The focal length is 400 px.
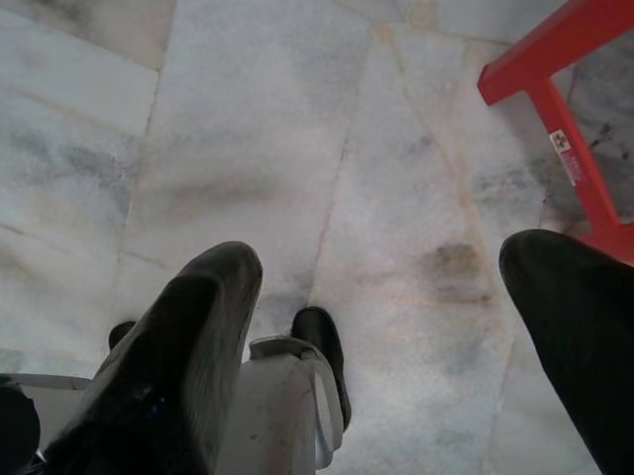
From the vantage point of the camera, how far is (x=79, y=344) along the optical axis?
0.656 metres

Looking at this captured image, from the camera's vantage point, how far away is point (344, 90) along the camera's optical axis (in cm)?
63.0

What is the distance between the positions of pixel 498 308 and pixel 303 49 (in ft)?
1.668

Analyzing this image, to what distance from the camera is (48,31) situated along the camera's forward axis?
0.666 meters

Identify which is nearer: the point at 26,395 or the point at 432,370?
the point at 26,395

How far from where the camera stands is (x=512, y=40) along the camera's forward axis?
1.991 ft

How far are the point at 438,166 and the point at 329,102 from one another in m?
0.198

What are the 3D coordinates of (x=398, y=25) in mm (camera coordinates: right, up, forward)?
(127, 327, 623)

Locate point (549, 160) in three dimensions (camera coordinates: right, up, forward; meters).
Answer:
(0.355, 0.112, 0.610)

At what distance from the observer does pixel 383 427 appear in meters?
0.630

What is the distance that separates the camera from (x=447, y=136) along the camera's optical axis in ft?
2.032

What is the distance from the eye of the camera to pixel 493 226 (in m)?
0.618

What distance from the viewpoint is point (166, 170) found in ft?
2.125

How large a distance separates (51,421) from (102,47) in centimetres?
58.6

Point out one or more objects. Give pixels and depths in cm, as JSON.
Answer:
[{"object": "red stool leg", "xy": [556, 110], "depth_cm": 47.8}]

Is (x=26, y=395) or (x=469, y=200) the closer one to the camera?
(x=26, y=395)

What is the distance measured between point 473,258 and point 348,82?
338 millimetres
